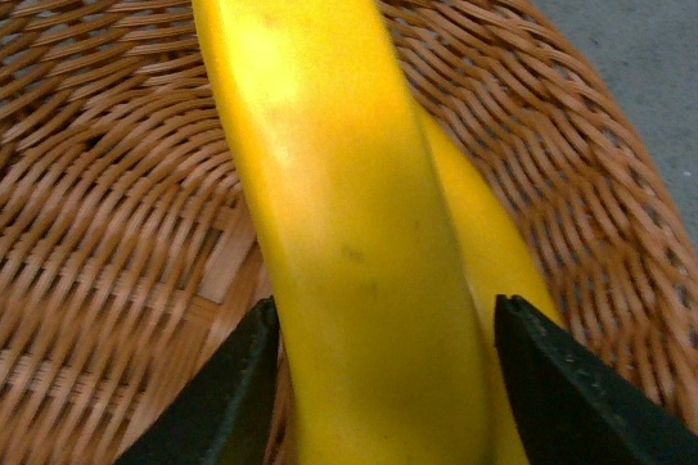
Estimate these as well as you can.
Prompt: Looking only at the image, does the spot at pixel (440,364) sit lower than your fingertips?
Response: yes

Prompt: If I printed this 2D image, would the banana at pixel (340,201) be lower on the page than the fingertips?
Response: no

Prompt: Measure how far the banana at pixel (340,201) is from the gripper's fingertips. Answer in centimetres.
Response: 2.8 cm

